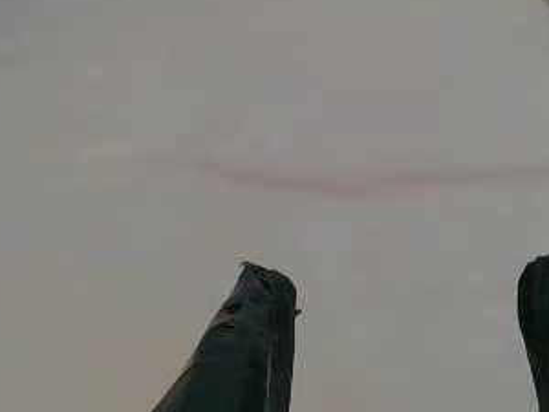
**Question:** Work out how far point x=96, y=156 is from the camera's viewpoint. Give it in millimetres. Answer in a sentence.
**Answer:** The estimated depth of point x=96, y=156 from the camera is 564 millimetres.

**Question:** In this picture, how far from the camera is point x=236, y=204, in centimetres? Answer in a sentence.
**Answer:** In this image, the depth of point x=236, y=204 is roughly 50.6 centimetres.

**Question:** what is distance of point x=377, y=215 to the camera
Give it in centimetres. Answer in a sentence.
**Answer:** Looking through the camera, point x=377, y=215 is about 48.5 centimetres away.

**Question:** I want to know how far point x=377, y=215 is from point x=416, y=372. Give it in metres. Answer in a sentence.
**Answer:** Measured in 3D, the distance from point x=377, y=215 to point x=416, y=372 is 0.131 metres.

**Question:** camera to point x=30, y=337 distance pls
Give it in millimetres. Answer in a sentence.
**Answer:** From the lens, point x=30, y=337 is about 426 millimetres away.

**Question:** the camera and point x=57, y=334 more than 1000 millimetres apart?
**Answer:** No.

